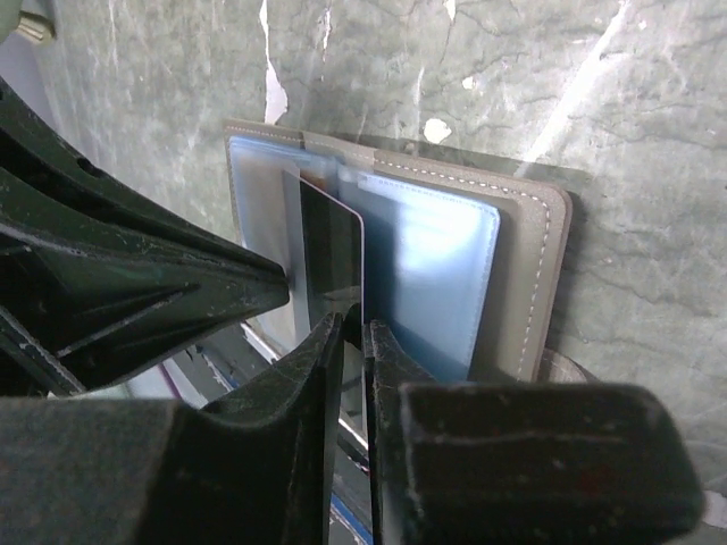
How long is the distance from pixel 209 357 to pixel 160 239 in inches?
7.38

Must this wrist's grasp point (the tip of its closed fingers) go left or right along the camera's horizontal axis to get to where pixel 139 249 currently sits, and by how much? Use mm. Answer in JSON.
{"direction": "left", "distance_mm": 71}

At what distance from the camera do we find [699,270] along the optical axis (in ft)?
0.272

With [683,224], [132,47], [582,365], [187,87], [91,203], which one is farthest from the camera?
[132,47]

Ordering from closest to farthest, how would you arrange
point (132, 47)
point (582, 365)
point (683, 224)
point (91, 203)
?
point (683, 224) < point (582, 365) < point (91, 203) < point (132, 47)

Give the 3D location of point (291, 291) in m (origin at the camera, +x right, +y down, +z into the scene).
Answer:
(-0.033, 0.009, 0.184)

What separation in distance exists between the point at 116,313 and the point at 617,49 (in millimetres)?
160

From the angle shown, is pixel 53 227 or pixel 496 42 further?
pixel 53 227

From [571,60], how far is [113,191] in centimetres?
14.3

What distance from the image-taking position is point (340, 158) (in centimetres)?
14.5

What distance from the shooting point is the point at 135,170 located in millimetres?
341

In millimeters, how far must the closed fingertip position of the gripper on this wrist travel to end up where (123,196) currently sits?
93

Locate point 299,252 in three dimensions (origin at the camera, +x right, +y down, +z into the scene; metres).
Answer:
(-0.027, -0.006, 0.168)

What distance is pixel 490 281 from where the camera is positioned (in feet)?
0.368

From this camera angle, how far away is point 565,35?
0.088 metres

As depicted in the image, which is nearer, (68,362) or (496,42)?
(496,42)

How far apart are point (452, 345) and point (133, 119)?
29.2 cm

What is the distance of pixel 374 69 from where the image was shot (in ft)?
0.421

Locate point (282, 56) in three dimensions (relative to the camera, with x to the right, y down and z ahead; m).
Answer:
(-0.032, -0.076, 0.159)

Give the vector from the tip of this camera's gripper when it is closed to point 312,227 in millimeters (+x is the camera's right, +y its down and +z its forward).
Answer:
(-17, -31, 5)

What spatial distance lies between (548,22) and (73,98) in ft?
1.583

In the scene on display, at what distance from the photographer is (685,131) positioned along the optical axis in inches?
3.07

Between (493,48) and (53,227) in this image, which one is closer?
(493,48)

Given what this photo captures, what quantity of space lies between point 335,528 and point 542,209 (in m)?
0.215

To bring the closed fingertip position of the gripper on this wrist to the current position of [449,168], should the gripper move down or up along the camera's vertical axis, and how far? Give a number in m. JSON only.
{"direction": "up", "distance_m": 0.043}

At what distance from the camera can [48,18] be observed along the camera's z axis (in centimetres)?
40.1

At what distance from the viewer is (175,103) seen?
244 millimetres
